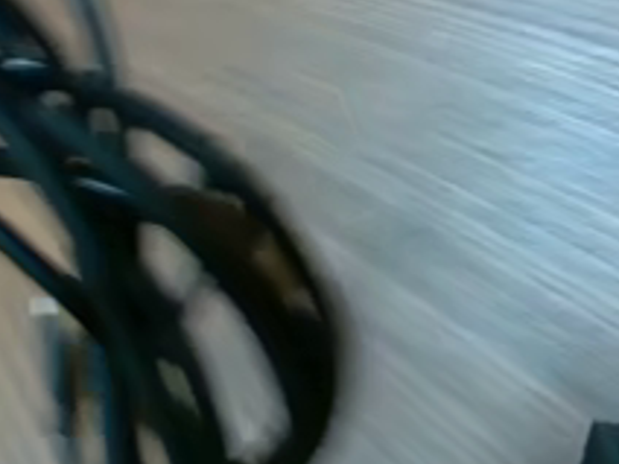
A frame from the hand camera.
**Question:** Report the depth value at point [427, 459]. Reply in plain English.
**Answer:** Measured from the camera, point [427, 459] is 19.3 centimetres away.

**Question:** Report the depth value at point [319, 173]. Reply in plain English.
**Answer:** Measured from the camera, point [319, 173] is 24.2 centimetres away.

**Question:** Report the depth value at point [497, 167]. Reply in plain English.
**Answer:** Measured from the camera, point [497, 167] is 20.8 centimetres away.

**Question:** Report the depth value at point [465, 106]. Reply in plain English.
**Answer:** Measured from the camera, point [465, 106] is 22.0 centimetres away.

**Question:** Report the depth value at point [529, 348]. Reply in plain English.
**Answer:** Measured from the camera, point [529, 348] is 18.9 centimetres away.

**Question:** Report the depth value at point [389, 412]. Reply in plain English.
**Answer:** Measured from the camera, point [389, 412] is 20.2 centimetres away.

